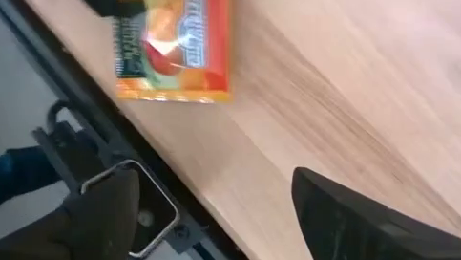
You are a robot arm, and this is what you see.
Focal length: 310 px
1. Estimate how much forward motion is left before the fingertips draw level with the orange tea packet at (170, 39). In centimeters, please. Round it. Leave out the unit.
7
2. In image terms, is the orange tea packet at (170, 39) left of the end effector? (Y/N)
Y
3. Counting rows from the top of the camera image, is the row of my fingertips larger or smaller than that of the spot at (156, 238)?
smaller
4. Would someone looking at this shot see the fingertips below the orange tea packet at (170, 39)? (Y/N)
Y
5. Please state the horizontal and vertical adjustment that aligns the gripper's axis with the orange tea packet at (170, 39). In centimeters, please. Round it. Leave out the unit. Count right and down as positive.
[-2, -4]
